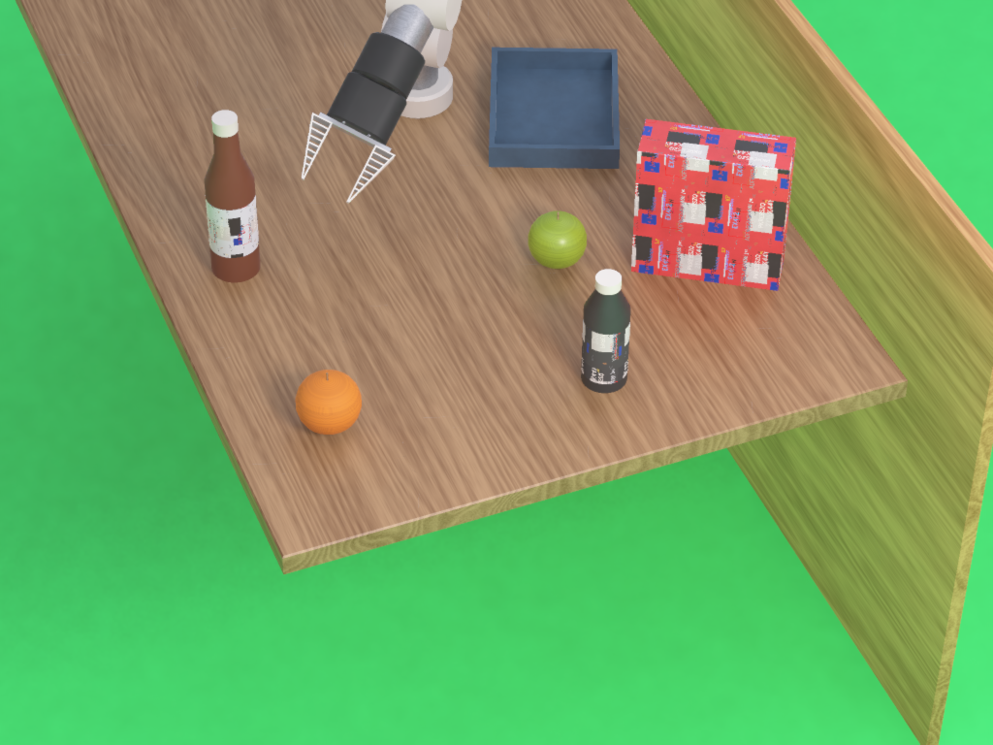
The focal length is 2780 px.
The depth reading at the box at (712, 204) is 332 cm.
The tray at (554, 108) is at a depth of 365 cm.
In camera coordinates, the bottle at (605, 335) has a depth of 319 cm.
